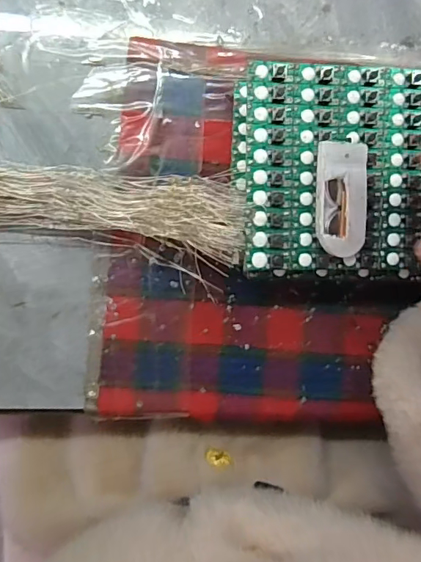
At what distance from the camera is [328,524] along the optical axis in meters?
0.238

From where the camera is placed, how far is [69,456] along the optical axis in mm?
348

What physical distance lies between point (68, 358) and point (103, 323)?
28 mm

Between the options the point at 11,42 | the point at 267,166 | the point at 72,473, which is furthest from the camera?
the point at 72,473

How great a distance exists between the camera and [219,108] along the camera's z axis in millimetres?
246

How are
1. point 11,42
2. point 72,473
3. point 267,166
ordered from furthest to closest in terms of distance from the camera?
point 72,473 > point 11,42 > point 267,166

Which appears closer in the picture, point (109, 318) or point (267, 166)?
point (267, 166)

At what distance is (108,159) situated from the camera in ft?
0.813

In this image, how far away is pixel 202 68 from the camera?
242 mm

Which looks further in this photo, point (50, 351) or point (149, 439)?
point (149, 439)

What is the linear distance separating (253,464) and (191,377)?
116 mm

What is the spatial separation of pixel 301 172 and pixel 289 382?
0.124 metres

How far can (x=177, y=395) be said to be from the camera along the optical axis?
27.0 centimetres

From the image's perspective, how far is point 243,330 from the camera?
0.879 ft

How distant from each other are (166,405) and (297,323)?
0.284ft

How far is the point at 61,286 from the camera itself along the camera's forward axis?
0.844 feet

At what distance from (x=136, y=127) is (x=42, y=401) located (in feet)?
0.519

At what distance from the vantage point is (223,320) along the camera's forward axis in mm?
266

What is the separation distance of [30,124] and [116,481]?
0.240 m

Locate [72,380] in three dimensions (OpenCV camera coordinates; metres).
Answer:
(-0.076, 0.053, 0.265)

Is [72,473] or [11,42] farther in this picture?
[72,473]

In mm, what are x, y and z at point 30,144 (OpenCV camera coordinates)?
(-95, -73, 243)

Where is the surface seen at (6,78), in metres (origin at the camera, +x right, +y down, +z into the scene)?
(-0.106, -0.106, 0.237)
